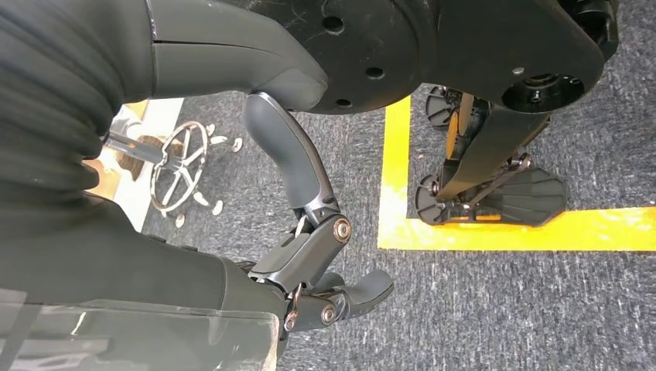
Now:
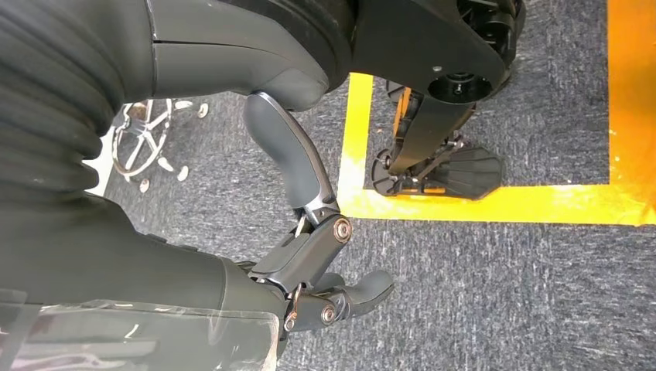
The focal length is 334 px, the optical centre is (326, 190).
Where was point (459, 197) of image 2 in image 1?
[517, 224]
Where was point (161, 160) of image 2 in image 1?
[196, 195]
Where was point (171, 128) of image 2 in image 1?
[206, 163]
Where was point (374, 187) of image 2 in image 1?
[419, 216]
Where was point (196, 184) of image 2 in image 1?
[230, 218]
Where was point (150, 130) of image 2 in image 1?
[186, 165]
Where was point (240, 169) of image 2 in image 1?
[275, 202]
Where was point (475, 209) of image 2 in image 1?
[537, 237]
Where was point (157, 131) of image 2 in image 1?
[193, 167]
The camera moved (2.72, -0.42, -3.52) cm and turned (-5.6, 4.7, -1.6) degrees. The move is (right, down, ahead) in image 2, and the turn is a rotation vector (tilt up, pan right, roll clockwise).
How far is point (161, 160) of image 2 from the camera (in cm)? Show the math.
Same point in image 1: (196, 195)
Lens distortion: small
Without the rotation = (196, 195) rotated by (5.6, -4.7, 1.6) degrees = (163, 158)
Parallax in x = 163 - 161 = 2 px, too small to triangulate
Depth ≈ 118.0 cm
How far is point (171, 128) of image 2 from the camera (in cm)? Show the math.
Same point in image 1: (206, 163)
Lens distortion: small
Without the rotation = (206, 163) rotated by (5.6, -4.7, 1.6) degrees = (173, 124)
Parallax in y = 124 - 128 = -4 px, too small to triangulate
Depth ≈ 124.6 cm
